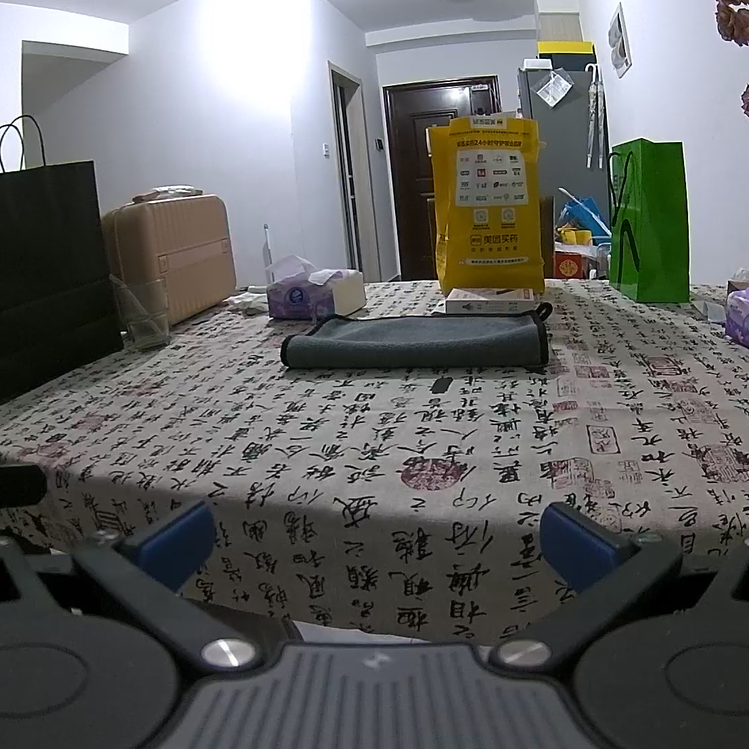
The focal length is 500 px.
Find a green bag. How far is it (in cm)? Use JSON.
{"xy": [649, 218], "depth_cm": 67.4}
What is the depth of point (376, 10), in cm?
349.0
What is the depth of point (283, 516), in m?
0.31
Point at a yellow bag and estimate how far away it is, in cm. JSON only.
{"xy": [484, 160], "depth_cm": 72.0}
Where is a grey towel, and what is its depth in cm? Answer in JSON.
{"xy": [439, 340], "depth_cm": 51.7}
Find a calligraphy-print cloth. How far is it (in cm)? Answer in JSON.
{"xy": [371, 498], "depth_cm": 30.7}
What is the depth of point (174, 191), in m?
0.84
